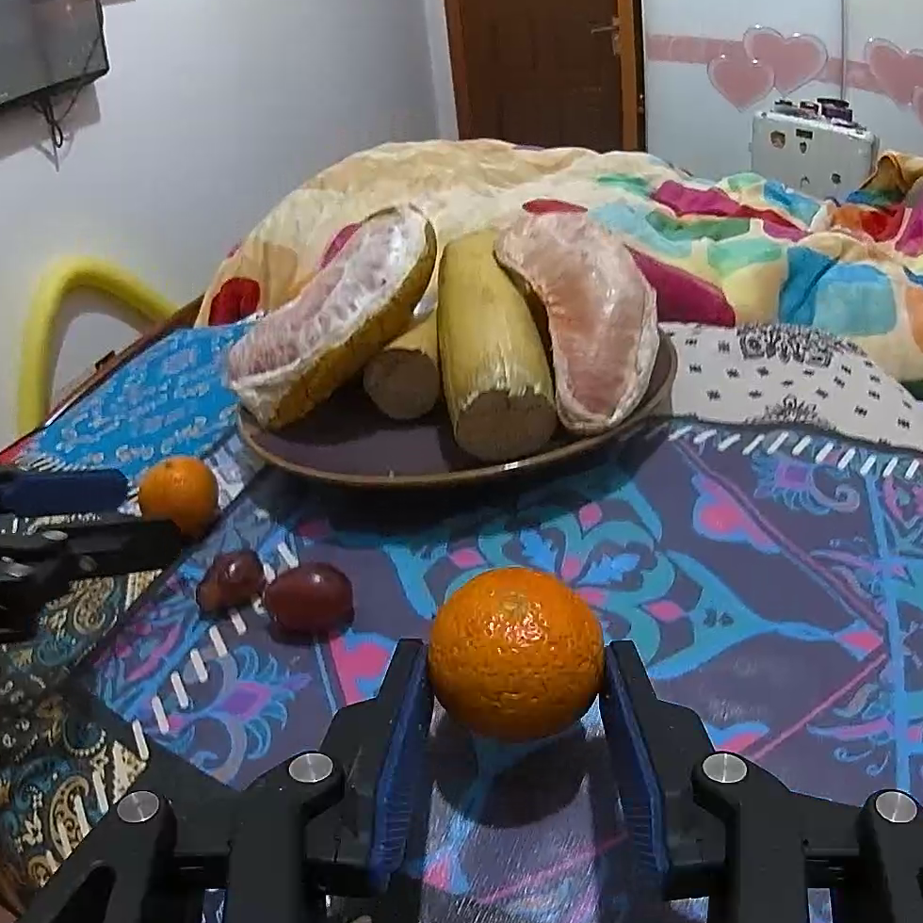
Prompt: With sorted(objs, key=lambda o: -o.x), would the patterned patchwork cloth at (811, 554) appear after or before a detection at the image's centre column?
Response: before

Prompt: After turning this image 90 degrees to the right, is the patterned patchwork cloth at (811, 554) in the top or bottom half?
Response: bottom

